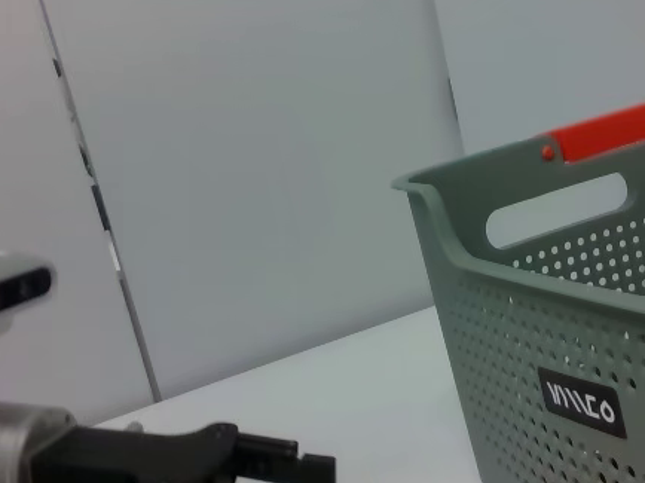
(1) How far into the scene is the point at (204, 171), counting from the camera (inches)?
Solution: 34.6
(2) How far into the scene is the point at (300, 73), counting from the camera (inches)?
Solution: 35.0
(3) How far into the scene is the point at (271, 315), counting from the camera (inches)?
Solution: 36.1
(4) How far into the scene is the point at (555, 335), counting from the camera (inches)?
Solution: 15.3
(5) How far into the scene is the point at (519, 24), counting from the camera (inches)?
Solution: 32.4
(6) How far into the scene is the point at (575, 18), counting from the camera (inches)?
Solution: 30.0
